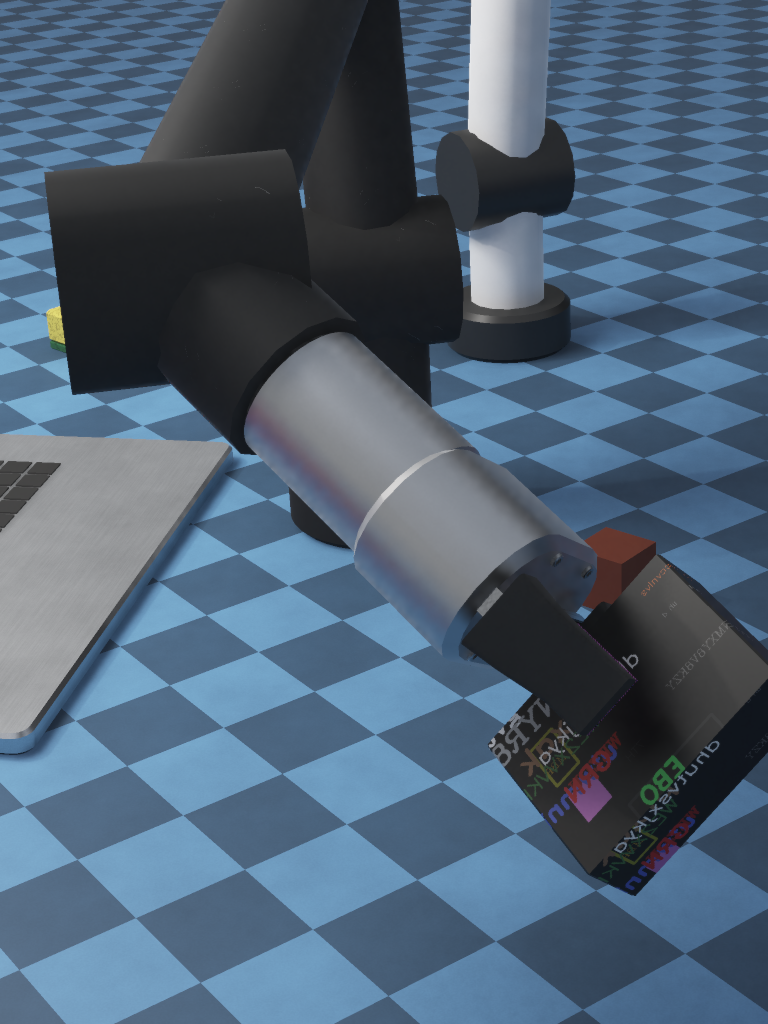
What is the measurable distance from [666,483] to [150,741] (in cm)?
38.9

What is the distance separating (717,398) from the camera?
4.113 ft

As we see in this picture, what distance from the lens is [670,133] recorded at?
6.240 ft

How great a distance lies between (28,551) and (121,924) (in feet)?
1.126

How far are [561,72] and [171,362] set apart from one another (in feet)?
5.252

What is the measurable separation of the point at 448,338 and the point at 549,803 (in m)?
0.483

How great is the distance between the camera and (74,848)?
82.1 centimetres

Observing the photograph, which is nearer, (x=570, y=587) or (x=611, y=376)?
(x=570, y=587)

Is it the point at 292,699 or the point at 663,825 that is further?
the point at 292,699

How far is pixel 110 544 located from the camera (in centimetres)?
106.9

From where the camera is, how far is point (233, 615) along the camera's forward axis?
39.74 inches

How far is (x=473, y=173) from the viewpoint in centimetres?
127.7

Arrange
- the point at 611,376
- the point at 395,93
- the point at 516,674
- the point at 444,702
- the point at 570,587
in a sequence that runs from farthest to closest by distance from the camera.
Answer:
1. the point at 611,376
2. the point at 395,93
3. the point at 444,702
4. the point at 570,587
5. the point at 516,674

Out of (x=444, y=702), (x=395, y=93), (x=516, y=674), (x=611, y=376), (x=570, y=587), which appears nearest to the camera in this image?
(x=516, y=674)

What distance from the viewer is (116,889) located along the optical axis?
79.2cm

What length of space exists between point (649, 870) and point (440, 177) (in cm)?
80.7

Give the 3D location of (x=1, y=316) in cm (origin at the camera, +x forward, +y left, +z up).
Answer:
(148.4, 30.1, 15.4)

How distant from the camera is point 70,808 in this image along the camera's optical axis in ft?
2.786

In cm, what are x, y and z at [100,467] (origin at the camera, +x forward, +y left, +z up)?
(117.0, 17.6, 2.8)

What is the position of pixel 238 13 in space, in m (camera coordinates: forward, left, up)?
(0.840, 0.065, 0.222)

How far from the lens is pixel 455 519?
23.72 inches

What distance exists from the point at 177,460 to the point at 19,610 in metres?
0.203
